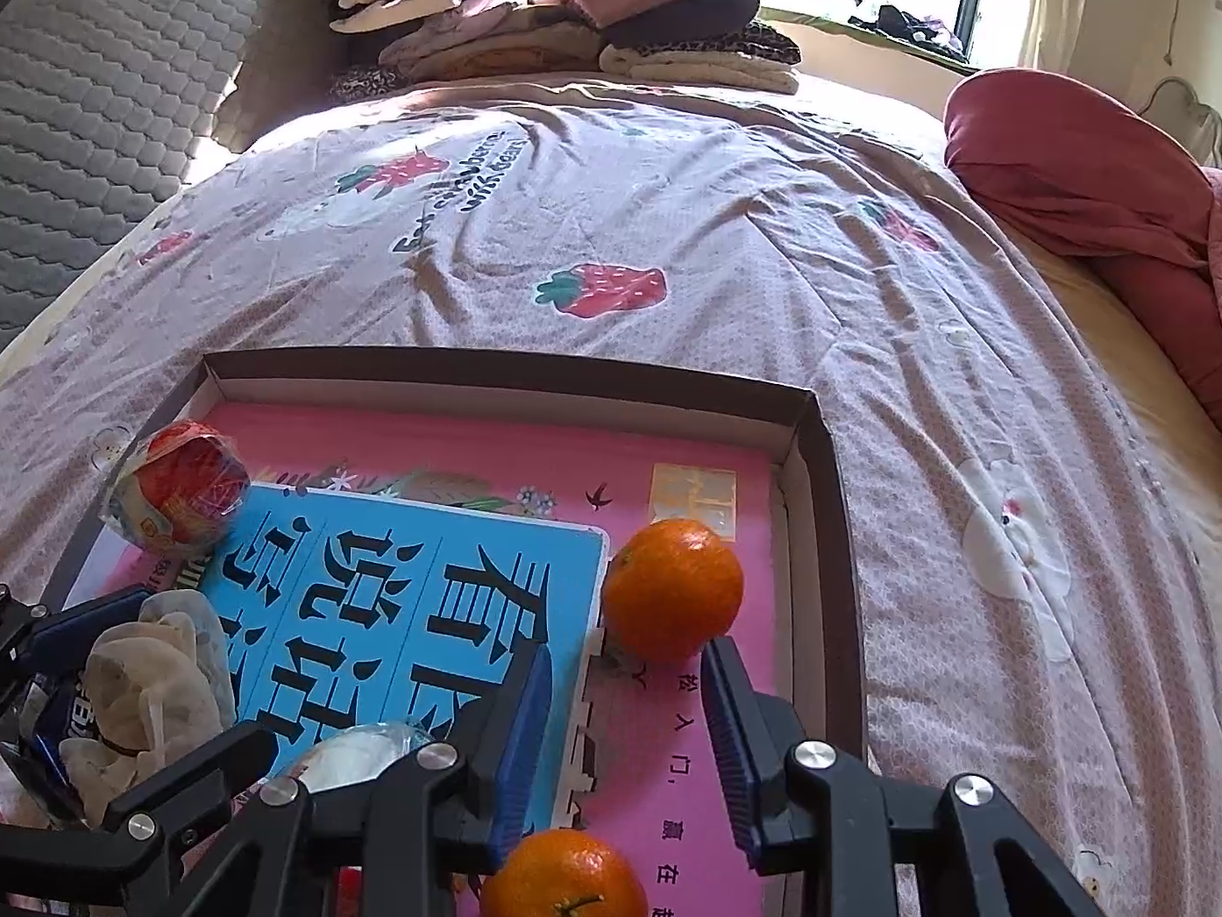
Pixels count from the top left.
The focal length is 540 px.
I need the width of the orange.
For the orange, the width is 1.5 in.
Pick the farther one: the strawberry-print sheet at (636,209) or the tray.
Comparing the tray and the strawberry-print sheet, the more distant object is the strawberry-print sheet.
